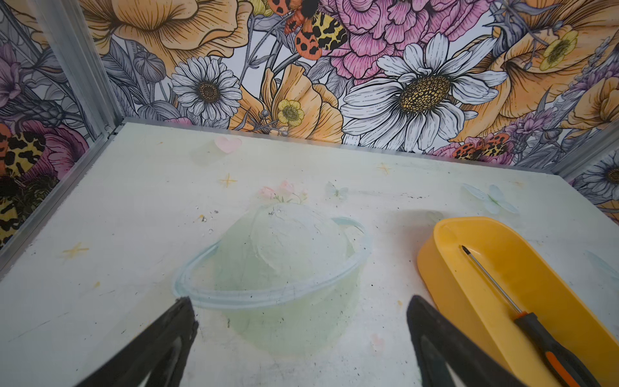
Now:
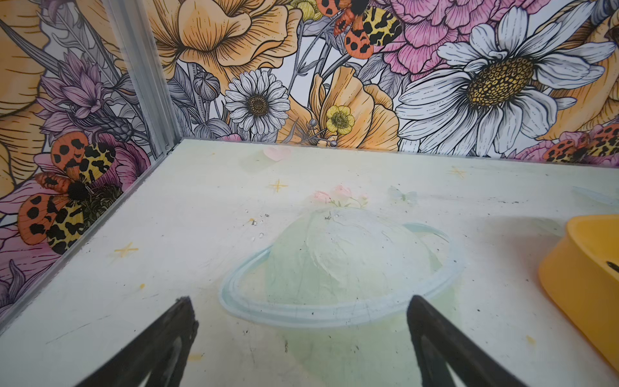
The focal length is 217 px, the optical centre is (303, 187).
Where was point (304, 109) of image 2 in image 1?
[256, 100]
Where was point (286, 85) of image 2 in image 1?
[238, 75]
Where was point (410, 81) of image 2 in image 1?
[353, 85]
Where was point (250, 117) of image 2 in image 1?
[201, 103]
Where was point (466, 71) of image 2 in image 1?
[399, 81]
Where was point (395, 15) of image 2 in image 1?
[341, 24]
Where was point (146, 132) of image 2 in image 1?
[80, 113]
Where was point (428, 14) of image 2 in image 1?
[370, 27]
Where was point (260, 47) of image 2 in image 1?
[209, 34]
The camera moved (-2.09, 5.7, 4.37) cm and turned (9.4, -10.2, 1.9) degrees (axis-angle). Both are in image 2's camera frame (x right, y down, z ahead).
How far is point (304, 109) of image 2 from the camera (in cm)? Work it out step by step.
Match in image 1: (256, 100)
Lens distortion: small
Without the rotation = (256, 100) rotated by (-9.4, 10.2, -1.9) degrees = (295, 141)
Parallax in y = 141 − 109 = 32 px
Pixels from centre = 141 − 187 = -46 px
Depth = (focal length × move down − pixels from centre × move ahead) ÷ parallax = (217 × 5.7 − (-46) × 4.37) ÷ 32 = (1236.9 − (-201.02)) ÷ 32 = 1437.92 ÷ 32 = 44.9 cm
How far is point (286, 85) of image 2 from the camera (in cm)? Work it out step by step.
Match in image 1: (238, 75)
Lens distortion: small, but non-square pixels can throw off triangulation
Estimated depth ≈ 41.6 cm
